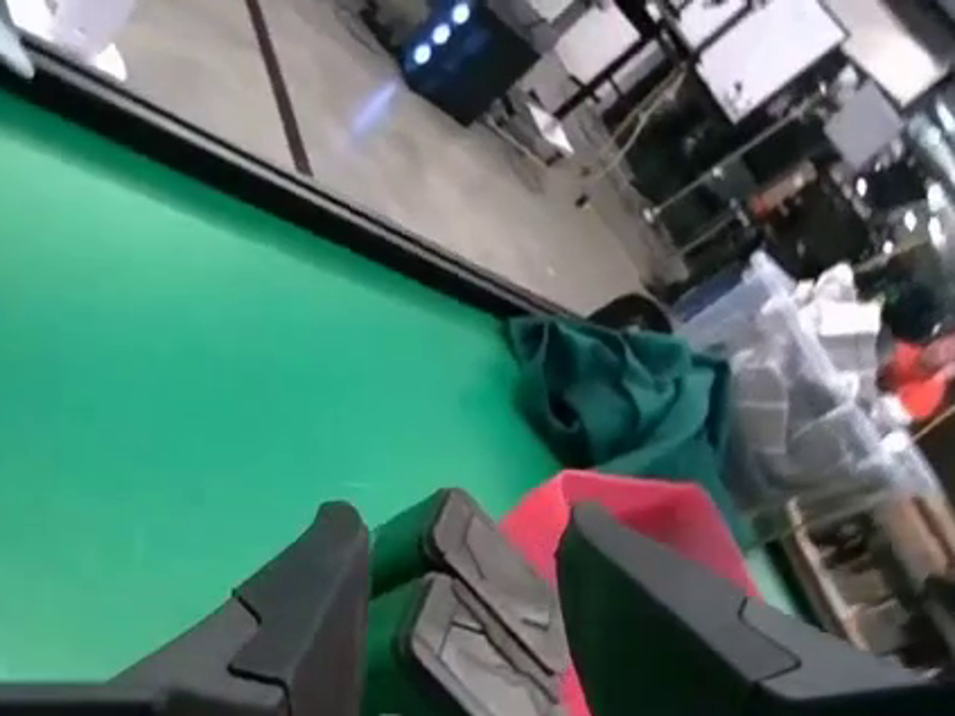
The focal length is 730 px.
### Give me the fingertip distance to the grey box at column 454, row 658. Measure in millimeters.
roughly 74 mm

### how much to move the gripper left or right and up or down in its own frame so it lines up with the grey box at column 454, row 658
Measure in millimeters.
right by 4 mm; down by 58 mm

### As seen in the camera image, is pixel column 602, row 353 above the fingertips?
yes

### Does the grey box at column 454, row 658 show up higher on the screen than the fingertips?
no

